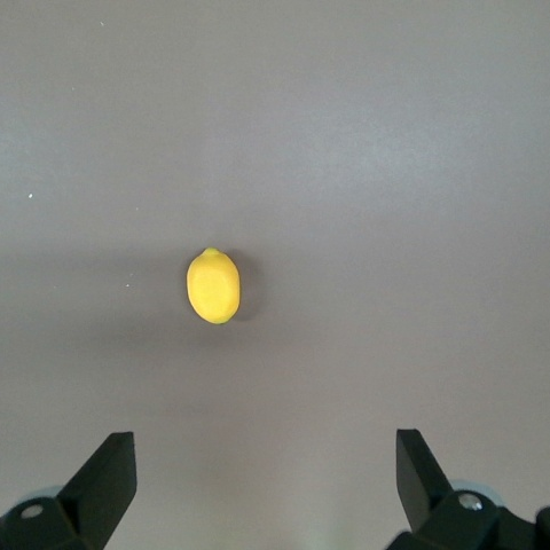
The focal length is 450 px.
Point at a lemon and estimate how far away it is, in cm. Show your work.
Position in the image: (214, 285)
Edge pixels: (213, 248), (213, 323)
Size in the image = 323 - 248 = 75 px
Real size ≈ 9.0 cm
Distance from the camera = focal length * real size / size in the image = 450 * 9.0 / 75 = 54.0 cm
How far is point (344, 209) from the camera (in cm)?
54.4
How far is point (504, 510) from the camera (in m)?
0.107
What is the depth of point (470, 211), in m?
0.544
